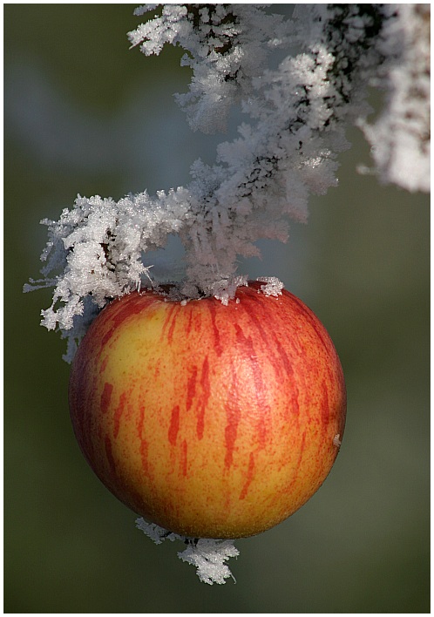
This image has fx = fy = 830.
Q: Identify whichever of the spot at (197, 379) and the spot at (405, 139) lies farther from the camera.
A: the spot at (197, 379)
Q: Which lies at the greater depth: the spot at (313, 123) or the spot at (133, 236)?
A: the spot at (133, 236)
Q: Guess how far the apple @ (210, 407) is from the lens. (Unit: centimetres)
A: 20.1cm
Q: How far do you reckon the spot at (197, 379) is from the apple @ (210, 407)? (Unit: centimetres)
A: 0.7cm
